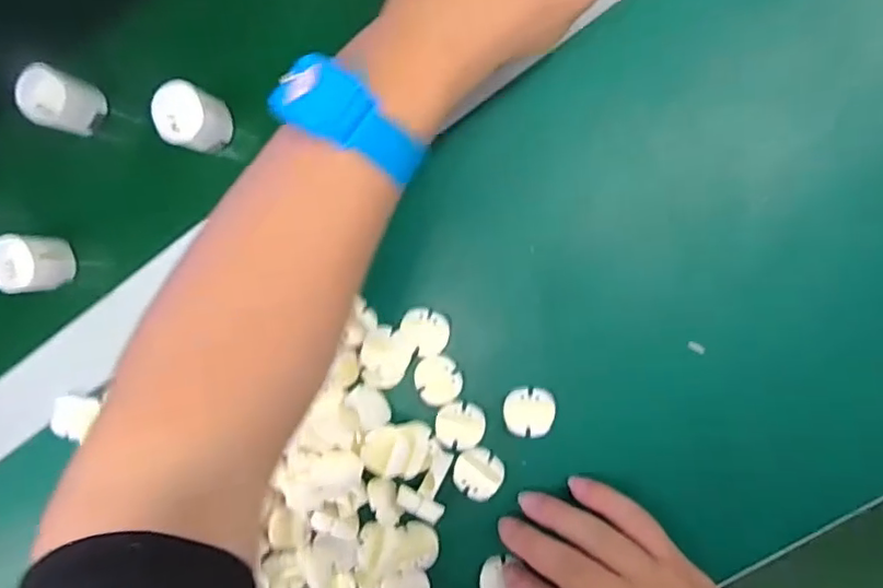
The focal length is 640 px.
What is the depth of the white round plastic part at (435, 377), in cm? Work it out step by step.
Endpoints: (437, 354), (437, 407)
True span: about 3.0 cm
Span in pixels = 407 - 354 = 53 px
Depth = focal length * true span / span in pixels = 640 * 3.0 / 53 = 36.2 cm
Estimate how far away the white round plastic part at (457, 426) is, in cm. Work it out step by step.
Endpoints: (433, 426), (486, 426)
True span: about 3.0 cm
Span in pixels = 486 - 433 = 53 px
Depth = focal length * true span / span in pixels = 640 * 3.0 / 53 = 36.2 cm
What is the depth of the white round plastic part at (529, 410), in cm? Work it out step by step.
Endpoints: (502, 413), (556, 413)
True span: about 3.0 cm
Span in pixels = 556 - 502 = 54 px
Depth = focal length * true span / span in pixels = 640 * 3.0 / 54 = 35.6 cm
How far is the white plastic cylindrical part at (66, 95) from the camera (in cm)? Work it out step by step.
Endpoints: (16, 79), (103, 119)
True span: about 5.6 cm
Span in pixels = sqrt((103 - 16)^2 + (119 - 79)^2) = 96 px
Depth = focal length * true span / span in pixels = 640 * 5.6 / 96 = 37.3 cm
